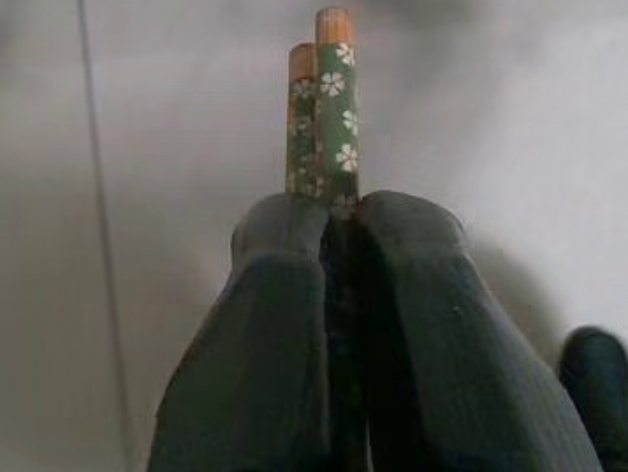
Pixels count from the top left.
**Camera distance of the spot at x=343, y=175?
Options: 4.3 in | 2.3 in**
4.3 in

**Say the depth of the spot at x=247, y=275.
Options: 7.7 in | 1.8 in | 4.7 in | 2.9 in**
2.9 in

**Looking at this photo, is the spot at x=398, y=298 or the spot at x=148, y=29 farther from where the picture was taken?
Options: the spot at x=398, y=298 | the spot at x=148, y=29**
the spot at x=148, y=29

**Tell me the distance from the camera to the spot at x=118, y=222.
Options: 26.7 in | 14.4 in**
26.7 in

**Tell me the distance from the camera to the spot at x=166, y=173.
Options: 48.5 in | 88.0 in | 159.6 in | 26.7 in**
26.7 in

**Estimate depth: the spot at x=486, y=13.
Options: 16.6 in | 27.9 in**
27.9 in

**Report the point-to-point distance between the spot at x=148, y=29 and the spot at x=247, y=275.
Options: 83.5 in | 46.3 in | 25.6 in**
25.6 in

